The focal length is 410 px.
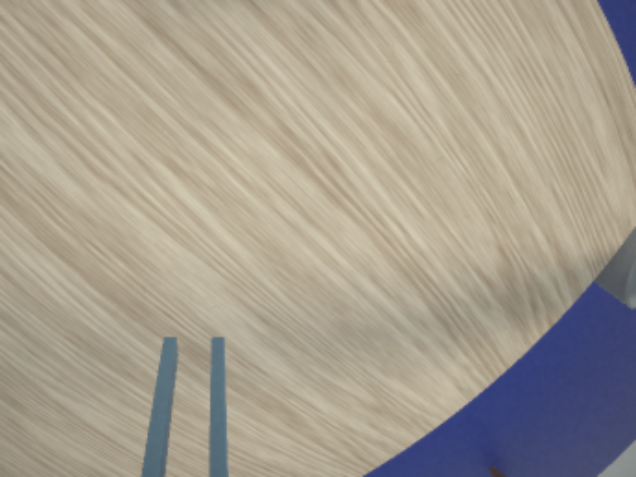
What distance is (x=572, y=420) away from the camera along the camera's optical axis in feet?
7.06

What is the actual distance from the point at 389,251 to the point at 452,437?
1.95 metres

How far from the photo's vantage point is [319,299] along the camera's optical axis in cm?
27.6

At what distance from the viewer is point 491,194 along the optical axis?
10.82 inches

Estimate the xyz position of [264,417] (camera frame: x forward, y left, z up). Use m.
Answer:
(0.314, 0.038, -0.146)

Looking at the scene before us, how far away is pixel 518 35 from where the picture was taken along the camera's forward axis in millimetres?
234

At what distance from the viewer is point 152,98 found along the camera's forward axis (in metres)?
0.20

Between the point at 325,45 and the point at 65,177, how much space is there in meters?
0.17

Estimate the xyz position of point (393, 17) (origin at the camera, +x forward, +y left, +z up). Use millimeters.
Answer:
(213, -49, 125)

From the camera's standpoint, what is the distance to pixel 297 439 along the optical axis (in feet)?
1.09

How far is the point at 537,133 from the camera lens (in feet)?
0.87

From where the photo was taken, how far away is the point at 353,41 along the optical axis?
21.4cm

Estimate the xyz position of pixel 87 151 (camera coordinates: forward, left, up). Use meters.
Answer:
(0.205, 0.130, 0.048)

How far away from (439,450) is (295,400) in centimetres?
192.3

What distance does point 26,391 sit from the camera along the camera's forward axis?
263 millimetres
